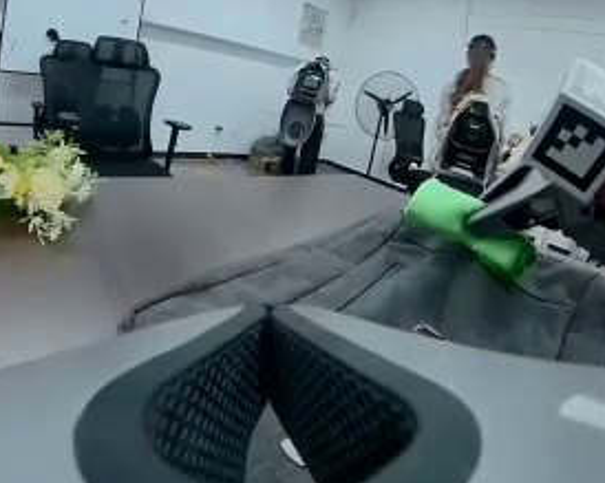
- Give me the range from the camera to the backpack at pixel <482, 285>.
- approximately 365 millimetres
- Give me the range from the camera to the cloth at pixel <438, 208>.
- approximately 362 millimetres
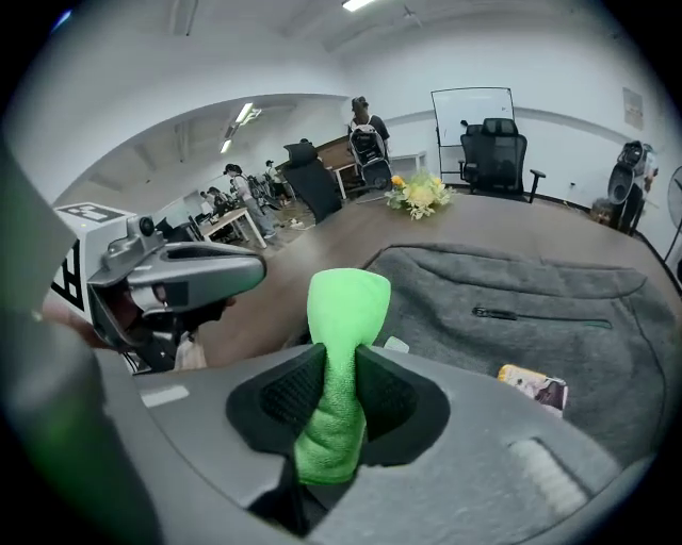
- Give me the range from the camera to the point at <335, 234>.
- approximately 456 millimetres
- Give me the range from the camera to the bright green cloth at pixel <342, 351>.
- approximately 96 millimetres
